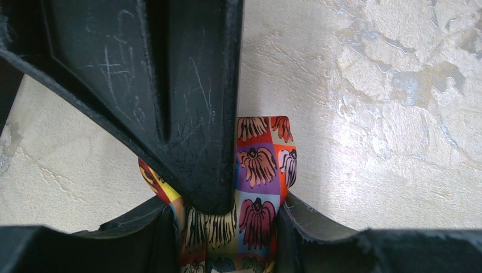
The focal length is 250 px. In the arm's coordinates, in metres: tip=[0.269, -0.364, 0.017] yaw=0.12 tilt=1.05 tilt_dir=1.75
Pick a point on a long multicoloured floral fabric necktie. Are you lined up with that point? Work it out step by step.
Long multicoloured floral fabric necktie: at (226, 243)
Where the gripper would land if lowered straight down: (234, 178)
Offset right in the image: about 0.005 m (as if seen from straight overhead; perspective puts the point's pixel left of the landing spot)
Offset up in the image: about -0.028 m
Image right, in the arm's axes = (cos(yaw), sin(yaw)) = (cos(0.12), sin(0.12)) = (0.993, 0.120)
Image up, in the arm's axes = (-sin(yaw), cos(yaw)) = (-0.120, 0.993)
Move = offset right * image right + offset up * image up = 0.005 * (0.993, 0.120) + (-0.028) * (-0.120, 0.993) = (0.008, -0.027) m
New position = tip + move = (0.269, -0.364) + (0.008, -0.027) = (0.277, -0.391) m
Distance to move = sqrt(0.008^2 + (-0.027)^2) = 0.028 m
Lined up (within 0.02 m)? 0.028 >= 0.02, so no
